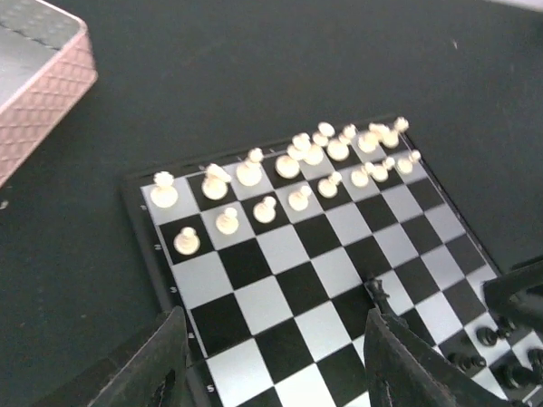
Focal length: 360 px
Estimate how far from the lens pixel x=190, y=300 is.
Answer: roughly 9.1 inches
Report the depth value at pixel x=22, y=355.
Answer: roughly 8.1 inches
what depth is pixel x=200, y=286 at
Answer: roughly 9.3 inches
Need depth of pixel x=133, y=330 from the camera.
Answer: roughly 8.9 inches
Work out how far pixel x=322, y=324 is from the camera's viewpoint.
Answer: roughly 9.7 inches
whats closer to the camera pixel x=401, y=6 or pixel x=352, y=38
Answer: pixel x=352, y=38
